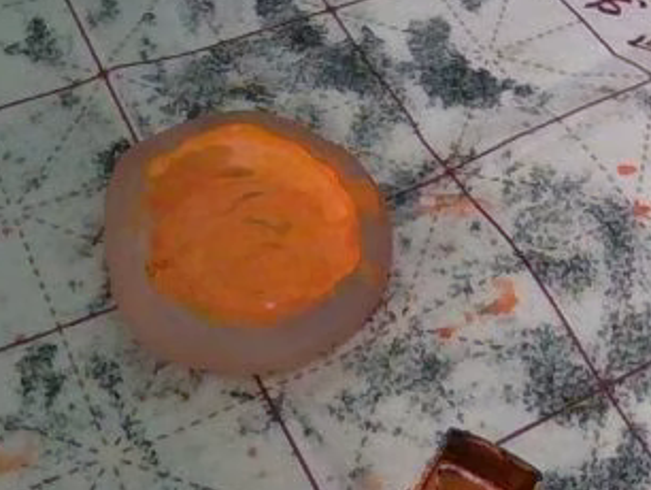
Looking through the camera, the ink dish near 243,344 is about 261 mm away.
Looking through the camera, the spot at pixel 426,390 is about 262 mm away.
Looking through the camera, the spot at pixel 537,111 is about 330 mm away.
